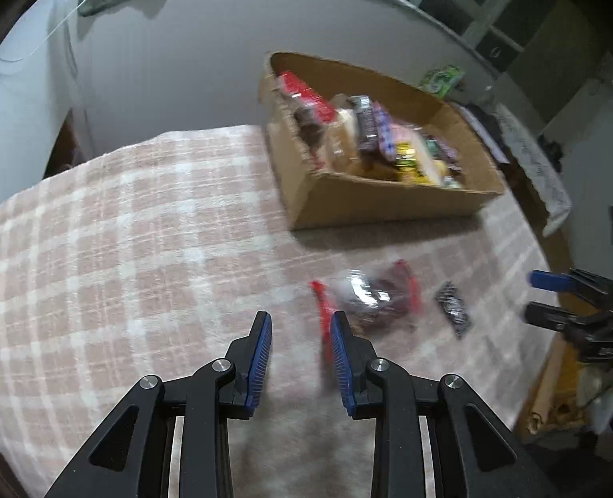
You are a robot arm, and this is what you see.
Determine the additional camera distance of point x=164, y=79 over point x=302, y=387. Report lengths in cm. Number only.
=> 27.4
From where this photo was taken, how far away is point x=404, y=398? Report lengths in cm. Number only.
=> 6.0
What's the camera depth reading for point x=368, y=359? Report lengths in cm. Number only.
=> 8.1
